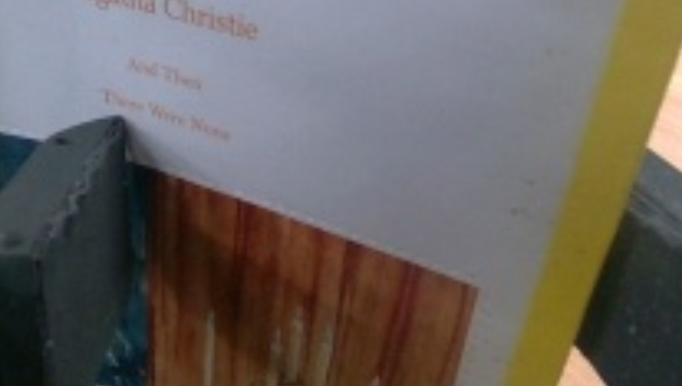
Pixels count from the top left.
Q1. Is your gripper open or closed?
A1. Open, with its fingers apart around a book

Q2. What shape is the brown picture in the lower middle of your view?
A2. Rectangular

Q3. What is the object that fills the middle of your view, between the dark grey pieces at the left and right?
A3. A book

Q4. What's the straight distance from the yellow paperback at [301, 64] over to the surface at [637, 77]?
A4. 1.4 inches

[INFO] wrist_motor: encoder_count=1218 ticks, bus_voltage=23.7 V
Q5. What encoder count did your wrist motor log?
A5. 1218 ticks

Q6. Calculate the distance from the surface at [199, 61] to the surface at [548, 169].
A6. 1.6 inches

